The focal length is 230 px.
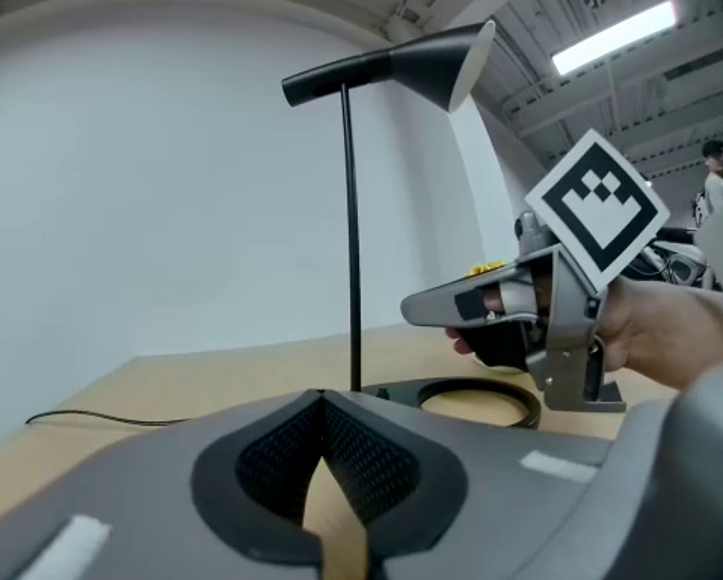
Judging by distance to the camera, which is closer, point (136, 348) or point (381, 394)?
point (381, 394)

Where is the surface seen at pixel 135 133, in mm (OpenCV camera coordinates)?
(-750, -540, 437)

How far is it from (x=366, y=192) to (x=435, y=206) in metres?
0.468

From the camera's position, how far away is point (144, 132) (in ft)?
1.495

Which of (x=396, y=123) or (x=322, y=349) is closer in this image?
(x=322, y=349)

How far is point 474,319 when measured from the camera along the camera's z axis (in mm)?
158

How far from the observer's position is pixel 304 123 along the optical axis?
81.3 centimetres

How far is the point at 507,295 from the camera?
0.466ft

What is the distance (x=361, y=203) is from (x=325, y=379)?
800mm

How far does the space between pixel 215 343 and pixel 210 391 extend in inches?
14.14

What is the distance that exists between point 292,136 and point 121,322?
2.976 ft

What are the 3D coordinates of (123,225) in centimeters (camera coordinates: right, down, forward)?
(-70.3, -18.8, 43.9)

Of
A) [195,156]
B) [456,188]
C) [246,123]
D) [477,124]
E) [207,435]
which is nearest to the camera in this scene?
[207,435]

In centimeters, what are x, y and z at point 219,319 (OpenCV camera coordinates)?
(-42.0, 9.4, 59.6)

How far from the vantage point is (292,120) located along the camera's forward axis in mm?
782

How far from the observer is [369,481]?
0.067 meters

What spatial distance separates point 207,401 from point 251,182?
69.9cm

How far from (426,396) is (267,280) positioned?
58.7 cm

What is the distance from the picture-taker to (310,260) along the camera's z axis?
2.556 feet

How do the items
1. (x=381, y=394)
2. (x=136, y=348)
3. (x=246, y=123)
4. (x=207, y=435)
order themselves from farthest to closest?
1. (x=246, y=123)
2. (x=136, y=348)
3. (x=381, y=394)
4. (x=207, y=435)

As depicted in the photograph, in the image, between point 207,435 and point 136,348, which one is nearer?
point 207,435

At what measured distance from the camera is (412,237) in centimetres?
113.2

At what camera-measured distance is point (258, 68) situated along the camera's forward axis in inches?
27.76
